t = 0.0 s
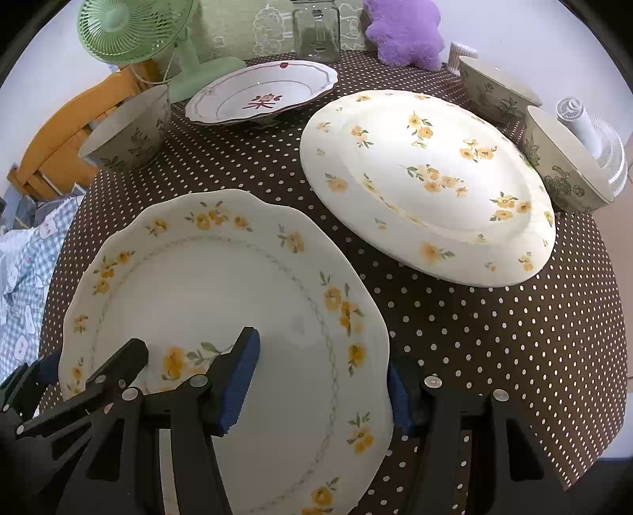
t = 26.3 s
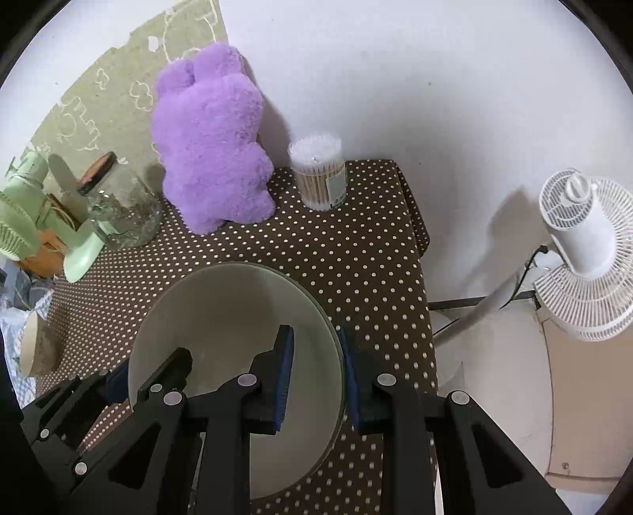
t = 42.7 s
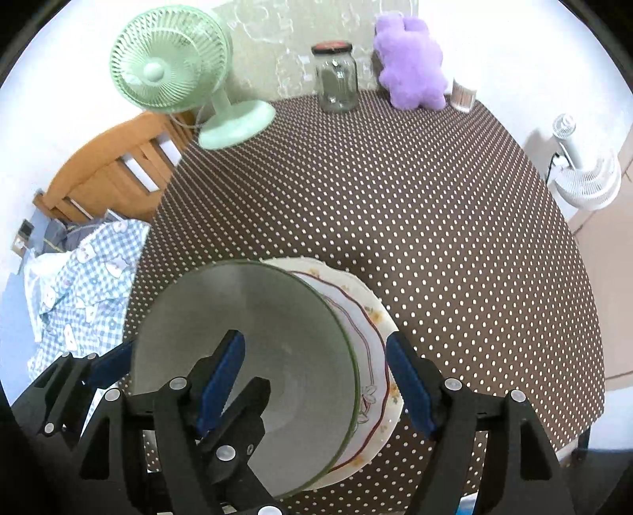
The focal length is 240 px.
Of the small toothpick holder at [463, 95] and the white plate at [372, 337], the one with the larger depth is the small toothpick holder.
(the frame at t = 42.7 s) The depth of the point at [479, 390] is 0.179 m.
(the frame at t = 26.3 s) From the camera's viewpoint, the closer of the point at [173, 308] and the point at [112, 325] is the point at [173, 308].
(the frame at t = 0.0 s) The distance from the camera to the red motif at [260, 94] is 0.239 m.
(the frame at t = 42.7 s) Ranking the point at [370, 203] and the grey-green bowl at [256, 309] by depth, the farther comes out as the point at [370, 203].
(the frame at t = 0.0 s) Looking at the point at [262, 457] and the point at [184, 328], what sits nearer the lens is the point at [262, 457].
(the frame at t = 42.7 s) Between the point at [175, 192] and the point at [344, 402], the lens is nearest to the point at [344, 402].
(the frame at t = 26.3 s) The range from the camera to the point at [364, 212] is 0.260 m.
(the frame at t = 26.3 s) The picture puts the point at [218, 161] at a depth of 0.205 m.
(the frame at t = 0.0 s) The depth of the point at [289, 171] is 0.181 m.
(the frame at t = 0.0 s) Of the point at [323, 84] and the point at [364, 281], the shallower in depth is the point at [364, 281].
